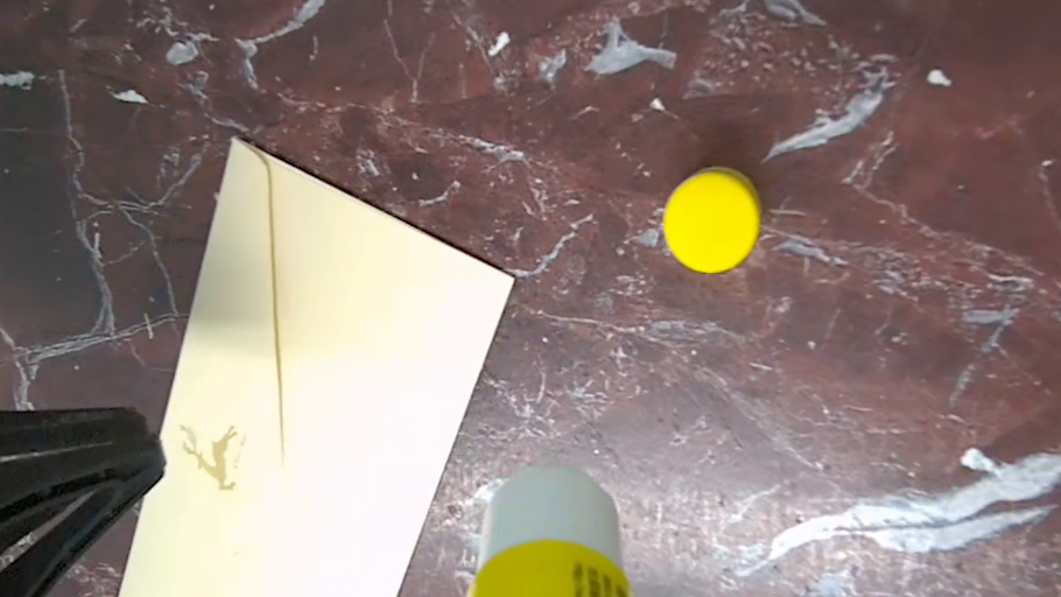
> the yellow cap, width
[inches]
1.0 inches.
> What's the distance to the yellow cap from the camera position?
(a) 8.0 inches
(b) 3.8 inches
(a) 8.0 inches
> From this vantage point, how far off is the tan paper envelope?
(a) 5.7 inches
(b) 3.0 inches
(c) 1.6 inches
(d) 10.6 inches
(d) 10.6 inches
